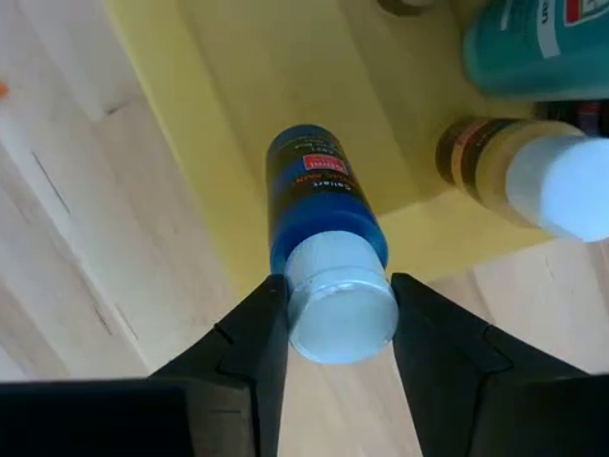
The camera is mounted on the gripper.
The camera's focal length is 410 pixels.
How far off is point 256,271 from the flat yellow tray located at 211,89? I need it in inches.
That's roughly 3.7 inches.

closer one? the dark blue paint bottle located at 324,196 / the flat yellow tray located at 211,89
The dark blue paint bottle is the nearer one.

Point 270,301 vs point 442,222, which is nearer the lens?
That's point 270,301.

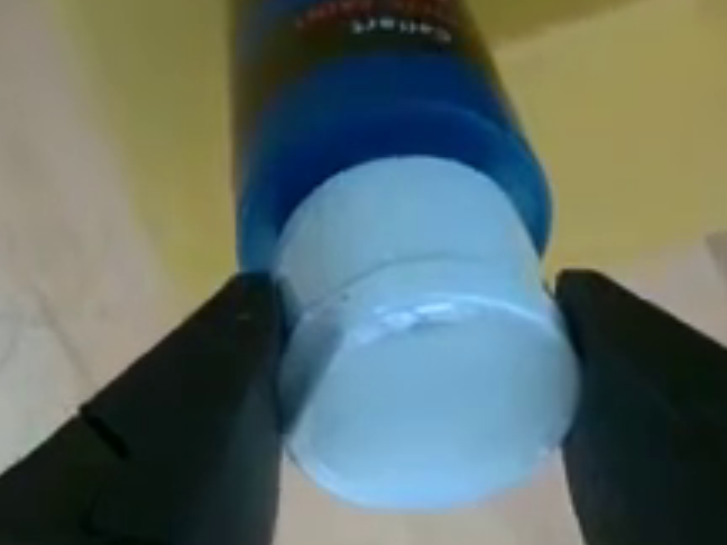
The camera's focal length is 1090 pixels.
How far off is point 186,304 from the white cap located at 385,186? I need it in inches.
That's roughly 4.3 inches.

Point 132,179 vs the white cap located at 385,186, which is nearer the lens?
That's the white cap located at 385,186.

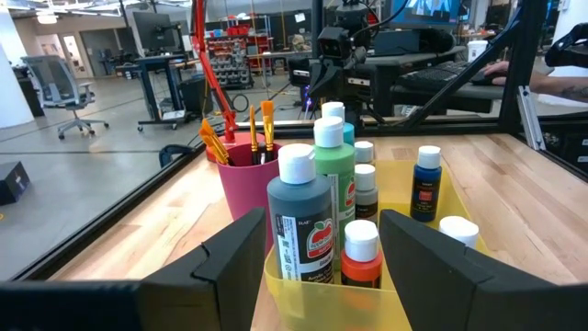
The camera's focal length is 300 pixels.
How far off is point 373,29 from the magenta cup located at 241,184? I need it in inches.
That's roughly 16.3 inches.

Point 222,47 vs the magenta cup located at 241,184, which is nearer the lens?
That's the magenta cup located at 241,184.

